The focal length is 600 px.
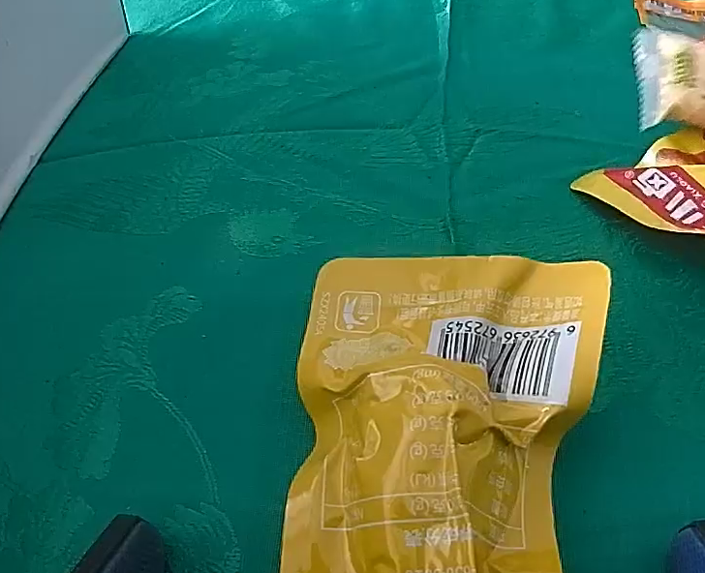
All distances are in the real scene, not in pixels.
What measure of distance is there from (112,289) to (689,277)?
0.16 meters

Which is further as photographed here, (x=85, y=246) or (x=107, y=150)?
(x=107, y=150)

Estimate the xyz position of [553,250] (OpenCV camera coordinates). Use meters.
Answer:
(0.054, -0.011, 0.156)

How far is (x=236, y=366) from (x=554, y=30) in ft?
0.72

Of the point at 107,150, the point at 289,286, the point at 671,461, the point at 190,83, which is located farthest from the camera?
the point at 190,83

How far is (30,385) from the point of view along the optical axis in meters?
0.14

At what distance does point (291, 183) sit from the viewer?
0.601 feet

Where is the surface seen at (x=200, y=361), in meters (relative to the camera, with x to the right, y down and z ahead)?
(-0.037, 0.017, 0.140)

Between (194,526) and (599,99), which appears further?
(599,99)

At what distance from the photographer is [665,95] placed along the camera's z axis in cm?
17.1

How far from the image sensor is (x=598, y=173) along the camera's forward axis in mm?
173

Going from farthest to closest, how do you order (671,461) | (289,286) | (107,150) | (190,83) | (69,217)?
(190,83) → (107,150) → (69,217) → (289,286) → (671,461)

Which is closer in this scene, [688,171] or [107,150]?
[688,171]

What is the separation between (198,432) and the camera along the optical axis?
0.13 meters

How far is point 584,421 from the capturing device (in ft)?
0.40

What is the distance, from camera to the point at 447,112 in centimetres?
20.5

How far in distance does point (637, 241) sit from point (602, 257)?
0.01m

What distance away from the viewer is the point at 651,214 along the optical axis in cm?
15.6

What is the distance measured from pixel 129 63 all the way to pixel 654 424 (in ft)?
0.87

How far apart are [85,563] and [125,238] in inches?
4.24

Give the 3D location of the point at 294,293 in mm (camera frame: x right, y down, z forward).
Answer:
(-15, 2, 152)

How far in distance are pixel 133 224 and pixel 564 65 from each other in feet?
0.59

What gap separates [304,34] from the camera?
26.2 cm
